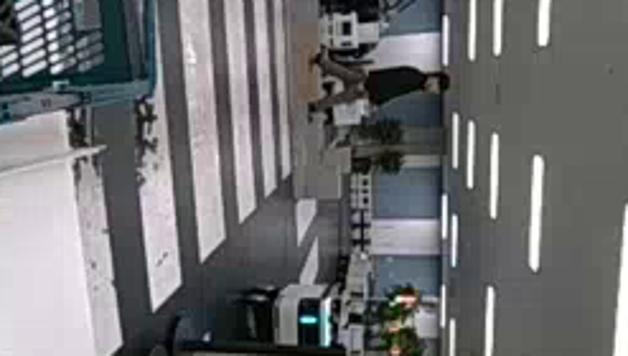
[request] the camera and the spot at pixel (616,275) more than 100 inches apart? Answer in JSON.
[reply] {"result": true}
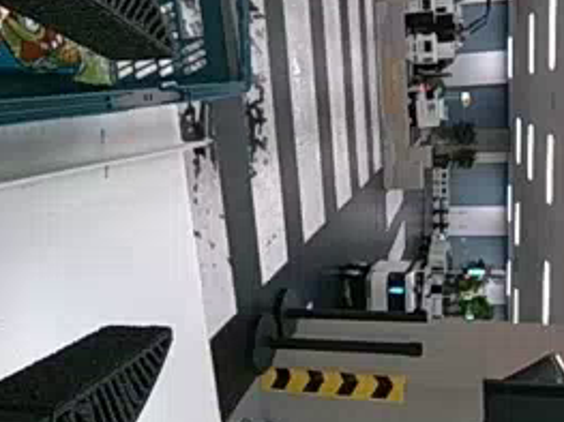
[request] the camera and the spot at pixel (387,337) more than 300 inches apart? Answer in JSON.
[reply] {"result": false}
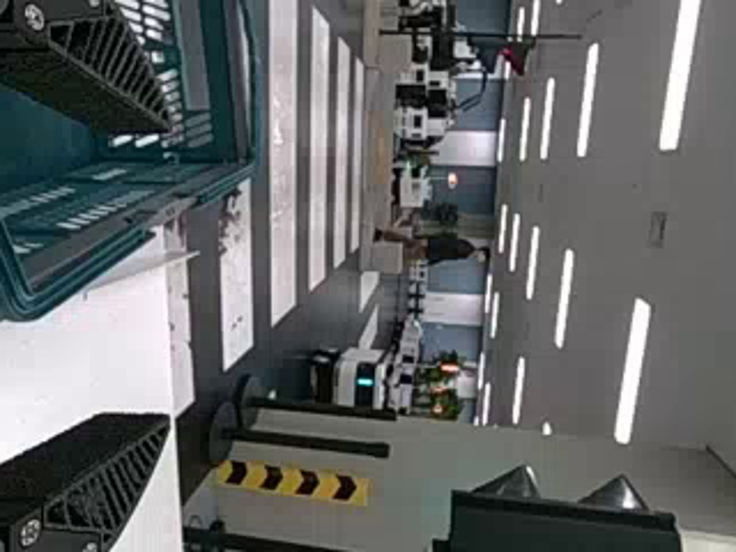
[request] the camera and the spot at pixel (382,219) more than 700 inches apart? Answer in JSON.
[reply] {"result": false}
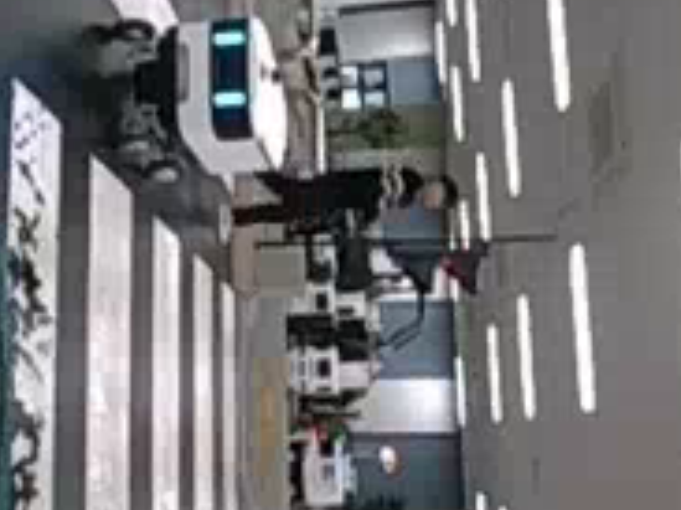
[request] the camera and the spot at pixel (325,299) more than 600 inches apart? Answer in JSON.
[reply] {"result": false}
